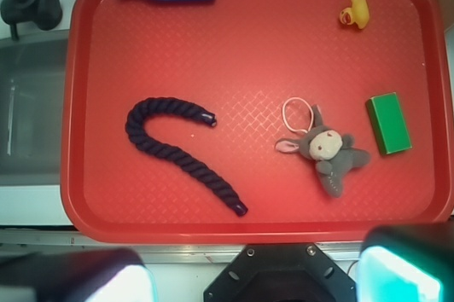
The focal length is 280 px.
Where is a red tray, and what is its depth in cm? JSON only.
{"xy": [257, 36], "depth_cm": 30.2}
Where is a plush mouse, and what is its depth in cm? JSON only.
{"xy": [332, 153], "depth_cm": 26.1}
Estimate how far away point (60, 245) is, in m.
0.287
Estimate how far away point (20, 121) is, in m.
0.304
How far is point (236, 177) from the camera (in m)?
0.287
